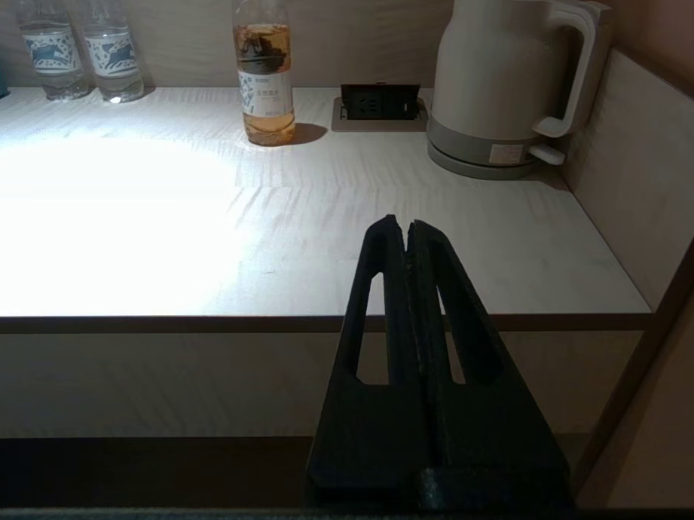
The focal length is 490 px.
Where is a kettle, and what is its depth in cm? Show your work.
Pixel: (493, 127)
Edge pixels: (437, 63), (592, 100)
Size in the image = √((592 − 437)² + (100 − 63)²) = 159 px
Actual size ≈ 16.9 cm
Depth = focal length × actual size / size in the image = 490 × 16.9 / 159 = 52.1 cm
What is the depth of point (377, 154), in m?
0.603
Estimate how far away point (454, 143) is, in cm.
55.2
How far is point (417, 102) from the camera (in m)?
0.739
